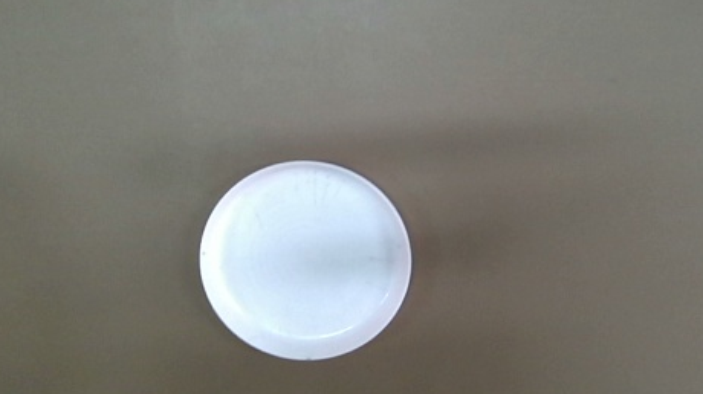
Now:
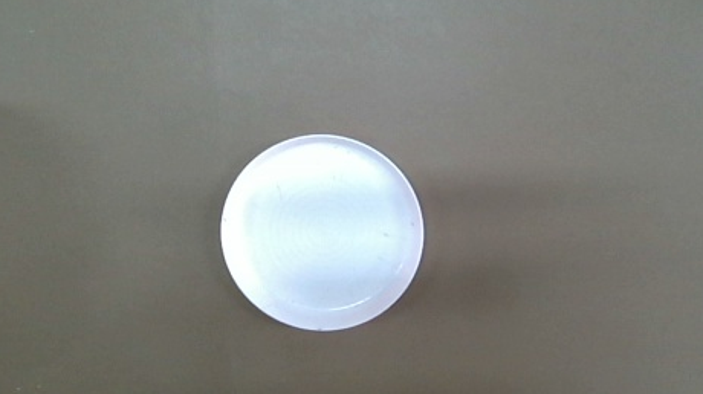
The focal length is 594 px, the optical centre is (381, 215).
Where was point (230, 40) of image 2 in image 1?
[196, 65]
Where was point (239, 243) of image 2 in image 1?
[219, 276]
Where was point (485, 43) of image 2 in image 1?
[467, 55]
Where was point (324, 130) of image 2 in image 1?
[301, 155]
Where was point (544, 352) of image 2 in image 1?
[540, 367]
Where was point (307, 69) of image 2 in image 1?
[281, 91]
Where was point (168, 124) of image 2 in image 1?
[137, 156]
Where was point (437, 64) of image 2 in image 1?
[418, 80]
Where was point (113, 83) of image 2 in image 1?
[76, 115]
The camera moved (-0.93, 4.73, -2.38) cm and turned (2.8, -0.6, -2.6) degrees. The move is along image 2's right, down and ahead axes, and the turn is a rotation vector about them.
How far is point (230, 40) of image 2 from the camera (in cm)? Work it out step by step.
Match in image 1: (196, 65)
Lens distortion: small
Without the rotation = (196, 65) rotated by (-2.8, 0.6, 2.6) degrees = (211, 88)
Parallax in y = 88 − 40 = 48 px
Pixels from centre = 88 − 215 = -127 px
Depth = (focal length × move down − pixels from centre × move ahead) / parallax = (594 × 4.73 − (-127) × (-2.38)) / 48 = (2809.62 − 302.26) / 48 = 2507.36 / 48 = 52.2 cm
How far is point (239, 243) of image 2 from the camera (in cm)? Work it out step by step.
Match in image 1: (219, 276)
Lens distortion: small
Without the rotation = (219, 276) rotated by (-2.8, 0.6, 2.6) degrees = (221, 298)
Parallax in y = 298 − 243 = 55 px
Pixels from centre = 298 − 215 = 83 px
Depth = (focal length × move down − pixels from centre × move ahead) / parallax = (594 × 4.73 − 83 × (-2.38)) / 55 = (2809.62 − (-197.54)) / 55 = 3007.16 / 55 = 54.7 cm
